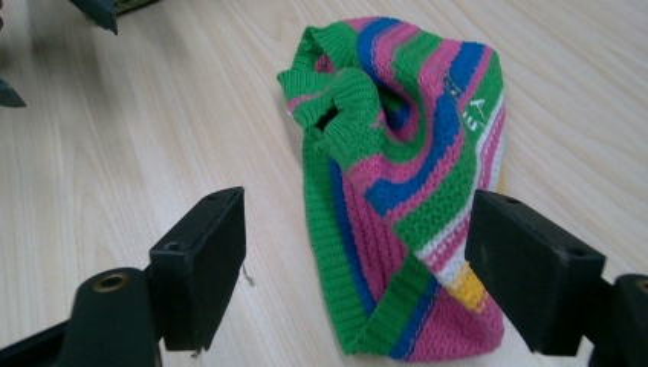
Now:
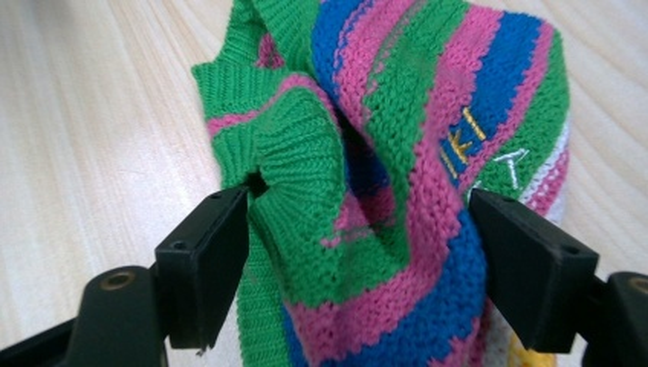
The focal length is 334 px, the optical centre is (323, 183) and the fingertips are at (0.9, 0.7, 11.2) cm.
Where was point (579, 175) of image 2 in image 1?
[517, 132]
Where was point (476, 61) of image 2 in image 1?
[447, 63]
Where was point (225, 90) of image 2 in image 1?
[300, 84]
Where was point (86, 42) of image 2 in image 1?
[198, 68]
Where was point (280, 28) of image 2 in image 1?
[333, 49]
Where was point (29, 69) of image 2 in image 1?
[161, 85]
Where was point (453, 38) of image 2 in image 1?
[433, 53]
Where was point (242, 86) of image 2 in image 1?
[310, 81]
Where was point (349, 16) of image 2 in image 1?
[375, 35]
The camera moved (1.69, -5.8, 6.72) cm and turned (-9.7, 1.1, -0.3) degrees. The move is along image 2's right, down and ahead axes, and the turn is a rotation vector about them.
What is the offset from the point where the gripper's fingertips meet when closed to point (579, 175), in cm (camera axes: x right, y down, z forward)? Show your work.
Same point in image 1: (517, 132)
Lens distortion: small
With the camera's turn undone = (517, 132) rotated by (9.7, -1.1, 0.3) degrees = (517, 74)
Shift in y = 74 − 175 = -101 px
Pixels from centre = 74 − 183 = -109 px
Depth = (focal length × move down − pixels from centre × move ahead) / shift = (334 × (-5.8) − (-109) × 6.72) / (-101) = (-1937.2 − (-732.48)) / (-101) = -1204.72 / (-101) = 11.9 cm
Right of the camera = (x − centre x) × depth / focal length = (579 − 323) × 11.9 / 334 = 9.1 cm
Down from the camera = (y − centre y) × depth / focal length = (175 − 183) × 11.9 / 334 = -0.3 cm
From the fingertips = (right, down, depth) − fingertips = (9.1, -0.3, 11.9) − (0.9, 0.7, 11.2) = (8.2, -1.0, 0.7) cm
Would the fingertips close on that exact spot? no
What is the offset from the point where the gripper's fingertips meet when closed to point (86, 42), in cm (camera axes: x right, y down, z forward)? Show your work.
Same point in image 1: (198, 68)
Lens distortion: small
With the camera's turn undone = (198, 68) rotated by (9.7, -1.1, 0.3) degrees = (181, -2)
Shift in x = 181 − 86 = 95 px
Pixels from centre = 181 − 323 = -142 px
Depth = (focal length × move right − pixels from centre × move ahead) / shift = (334 × 1.69 − (-142) × 6.72) / 95 = (564.46 − (-954.24)) / 95 = 1518.7 / 95 = 16.0 cm
Right of the camera ≈ -11.5 cm
Down from the camera ≈ -6.9 cm
From the fingertips = (right, down, depth) − fingertips = (-11.5, -6.9, 16.0) − (0.9, 0.7, 11.2) = (-12.4, -7.6, 4.8) cm
Would the fingertips close on that exact spot? no
